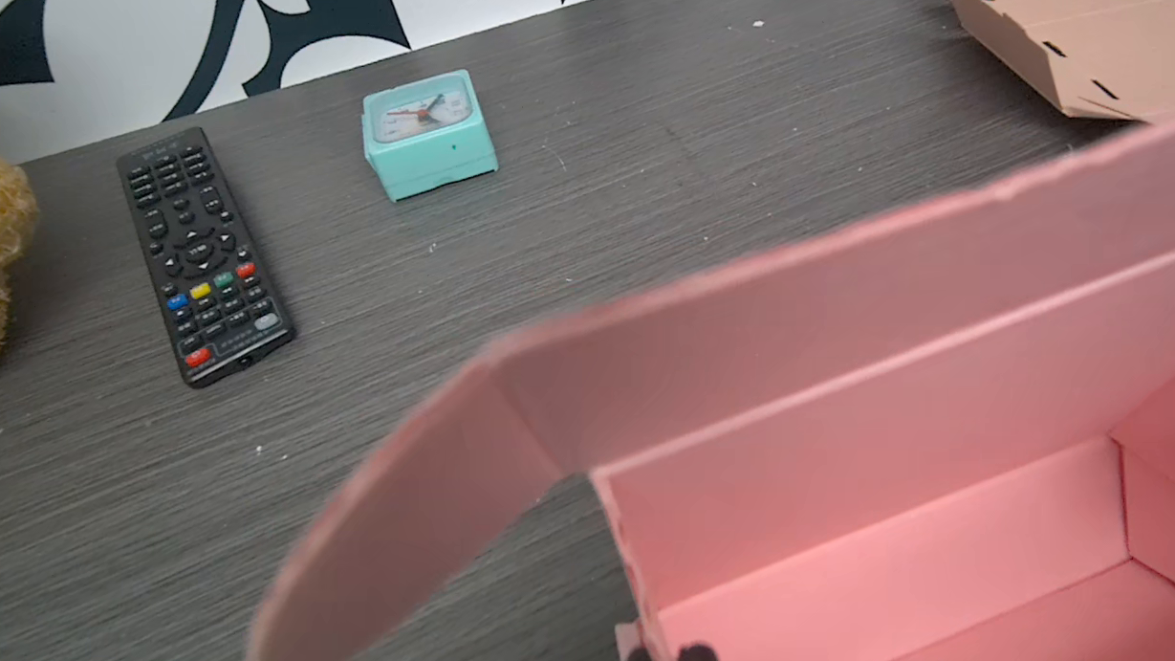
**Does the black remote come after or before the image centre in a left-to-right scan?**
before

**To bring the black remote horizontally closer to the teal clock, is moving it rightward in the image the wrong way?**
no

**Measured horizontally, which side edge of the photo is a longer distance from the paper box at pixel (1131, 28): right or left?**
left

